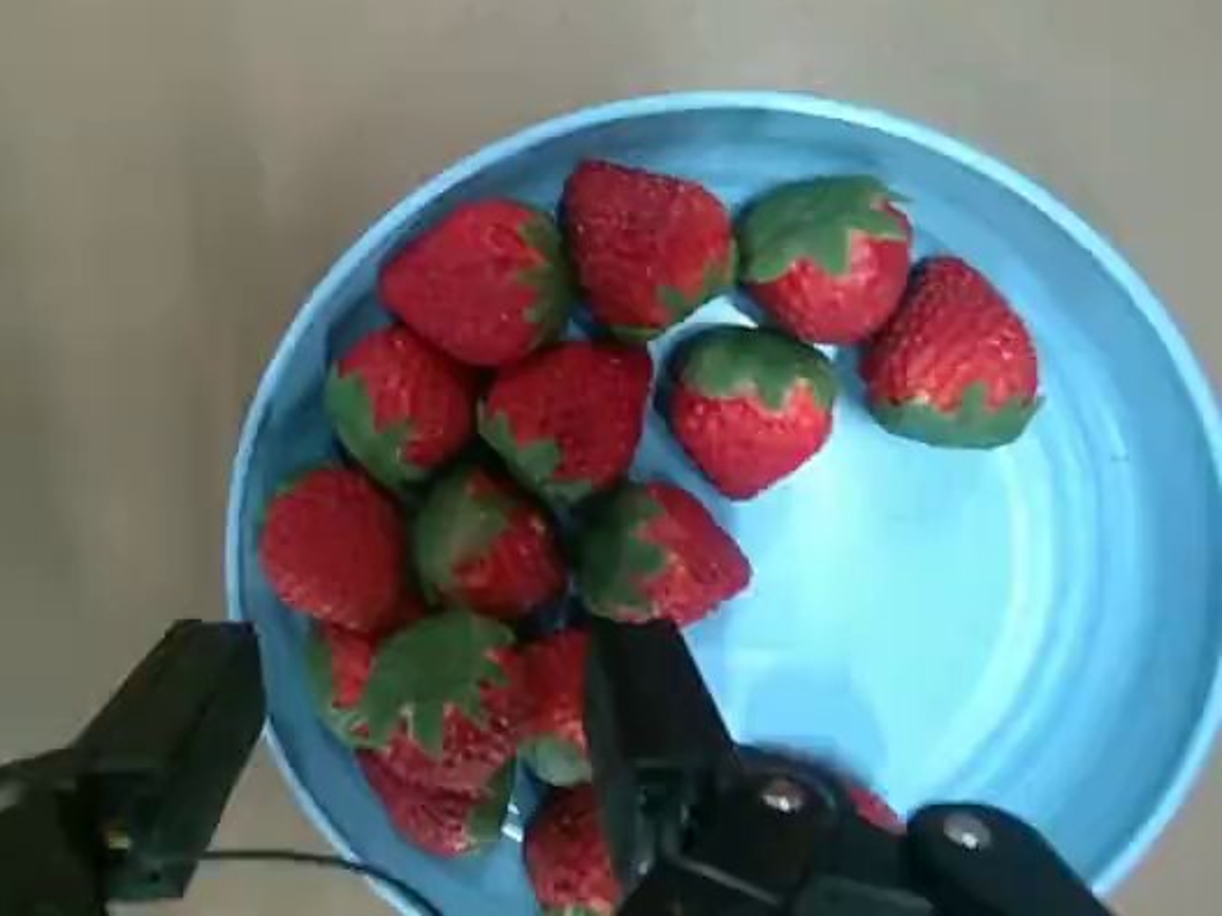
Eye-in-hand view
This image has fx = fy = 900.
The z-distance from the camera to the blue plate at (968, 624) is 19 cm.
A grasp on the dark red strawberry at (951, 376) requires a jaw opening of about 3 cm.
